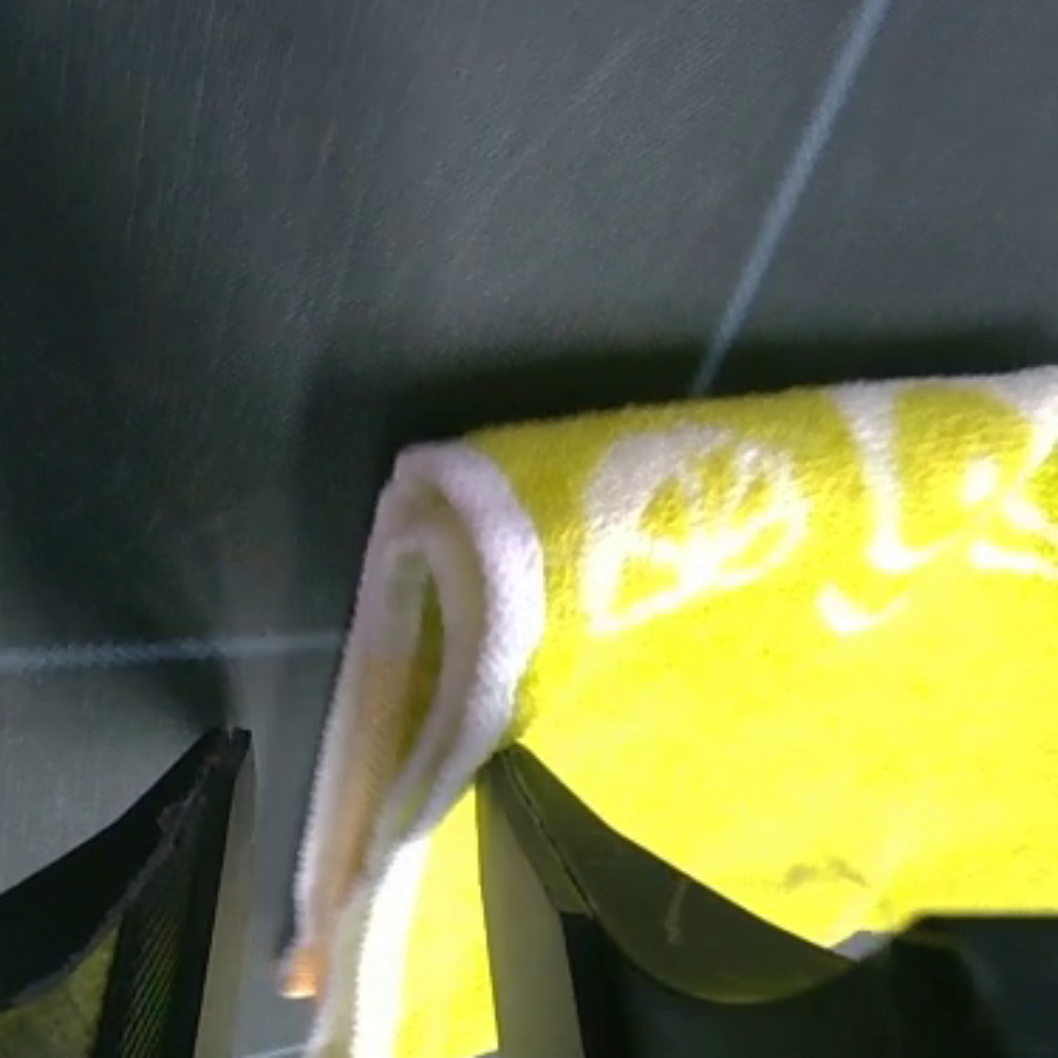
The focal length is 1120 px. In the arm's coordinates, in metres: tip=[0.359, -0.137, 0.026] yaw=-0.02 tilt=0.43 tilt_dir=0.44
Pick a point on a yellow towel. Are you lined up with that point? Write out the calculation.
Yellow towel: pixel (884, 654)
Where the gripper would land: (362, 756)
Gap right in the image ≈ 0.088 m
Gap up in the image ≈ -0.008 m (measured parallel to the ground, though from here the point appears above the landing spot)
Image right, in the arm's axes = (cos(yaw), sin(yaw)) = (cos(-0.02), sin(-0.02)) = (1.000, -0.020)
Image up, in the arm's axes = (-sin(yaw), cos(yaw)) = (0.020, 1.000)
Move = gap right * image right + gap up * image up = 0.088 * (1.000, -0.020) + (-0.008) * (0.020, 1.000) = (0.088, -0.010) m
Target = tip + move = (0.359, -0.137) + (0.088, -0.010) = (0.447, -0.147) m
Distance to move = sqrt(0.088^2 + (-0.010)^2) = 0.089 m
Lined up (within 0.02 m)? 0.089 >= 0.02, so no
